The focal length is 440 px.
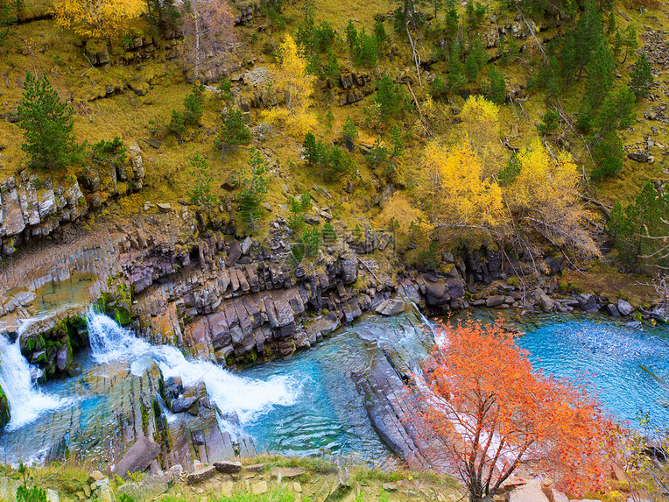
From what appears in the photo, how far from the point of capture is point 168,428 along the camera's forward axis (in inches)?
890

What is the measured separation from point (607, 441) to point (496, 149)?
31080mm

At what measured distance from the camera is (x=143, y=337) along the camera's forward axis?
2752 centimetres

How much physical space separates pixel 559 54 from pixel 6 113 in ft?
194

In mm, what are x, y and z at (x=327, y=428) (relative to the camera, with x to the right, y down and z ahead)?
(-377, 9969, 24497)

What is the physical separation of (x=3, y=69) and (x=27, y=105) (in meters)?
12.0

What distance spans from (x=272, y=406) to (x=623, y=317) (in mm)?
29593

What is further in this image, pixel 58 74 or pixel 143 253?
pixel 58 74

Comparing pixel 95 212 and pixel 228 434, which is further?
pixel 95 212

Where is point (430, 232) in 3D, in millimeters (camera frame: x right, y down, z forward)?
(8607, -1652, 39409)

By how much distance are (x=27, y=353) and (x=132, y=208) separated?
1246 centimetres

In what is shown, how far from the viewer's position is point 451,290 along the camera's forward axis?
1488 inches

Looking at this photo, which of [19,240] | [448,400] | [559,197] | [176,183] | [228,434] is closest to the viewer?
[448,400]

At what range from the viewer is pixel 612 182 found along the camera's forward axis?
45385mm

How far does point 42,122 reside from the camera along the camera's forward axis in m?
27.1

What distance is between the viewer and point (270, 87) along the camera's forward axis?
144ft

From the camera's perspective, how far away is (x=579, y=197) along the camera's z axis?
43540 mm

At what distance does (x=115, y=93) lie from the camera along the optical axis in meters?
38.8

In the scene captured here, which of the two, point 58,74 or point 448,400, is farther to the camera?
point 58,74

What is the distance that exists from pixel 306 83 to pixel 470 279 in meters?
24.9

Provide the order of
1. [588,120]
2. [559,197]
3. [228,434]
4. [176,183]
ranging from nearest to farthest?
[228,434] → [176,183] → [559,197] → [588,120]

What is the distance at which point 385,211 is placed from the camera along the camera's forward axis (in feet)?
133

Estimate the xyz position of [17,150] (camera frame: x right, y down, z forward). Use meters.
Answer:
(-21.66, -6.87, 29.49)
